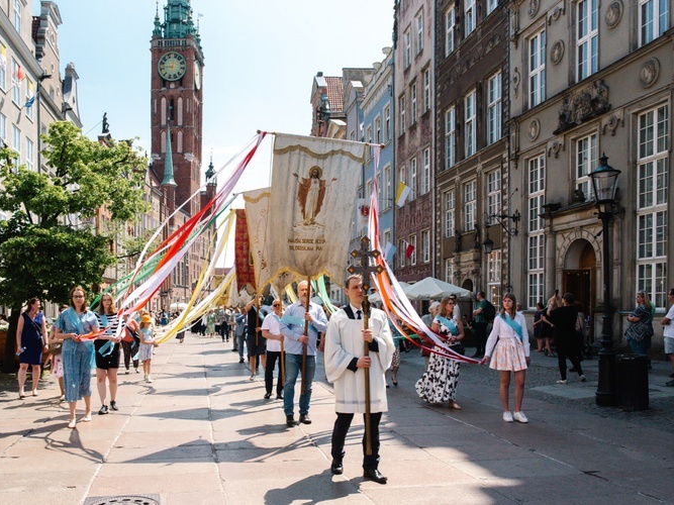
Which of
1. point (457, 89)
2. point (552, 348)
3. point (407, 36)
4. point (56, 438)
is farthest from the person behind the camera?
point (407, 36)

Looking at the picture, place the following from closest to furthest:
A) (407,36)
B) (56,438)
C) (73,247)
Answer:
(56,438) < (73,247) < (407,36)

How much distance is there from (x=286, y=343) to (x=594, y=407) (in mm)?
4930

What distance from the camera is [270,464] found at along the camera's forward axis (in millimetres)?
7596

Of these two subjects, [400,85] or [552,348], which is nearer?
[552,348]

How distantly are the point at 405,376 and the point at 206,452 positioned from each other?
937 cm

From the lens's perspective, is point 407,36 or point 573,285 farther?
point 407,36

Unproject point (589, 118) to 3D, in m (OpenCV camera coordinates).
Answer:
(6.79, -3.60, 19.79)

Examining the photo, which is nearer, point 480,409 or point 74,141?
point 480,409

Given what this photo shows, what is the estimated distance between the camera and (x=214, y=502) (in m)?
6.18

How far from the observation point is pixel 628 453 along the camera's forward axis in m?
8.04

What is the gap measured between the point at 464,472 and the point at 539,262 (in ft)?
54.2

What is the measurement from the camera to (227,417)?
10.8 meters

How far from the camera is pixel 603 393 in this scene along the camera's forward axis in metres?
11.4

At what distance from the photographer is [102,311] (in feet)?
40.7

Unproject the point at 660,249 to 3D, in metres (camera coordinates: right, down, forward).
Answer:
(7.53, -0.06, 17.16)

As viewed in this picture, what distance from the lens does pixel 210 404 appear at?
40.4ft

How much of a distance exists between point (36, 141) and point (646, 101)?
26477 mm

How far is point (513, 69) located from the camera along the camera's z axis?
24573mm

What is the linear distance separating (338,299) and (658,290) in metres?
39.5

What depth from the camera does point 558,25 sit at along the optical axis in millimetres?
21738

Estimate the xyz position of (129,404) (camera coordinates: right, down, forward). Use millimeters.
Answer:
(-3527, 2589, 12411)

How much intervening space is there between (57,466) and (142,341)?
4.73 metres
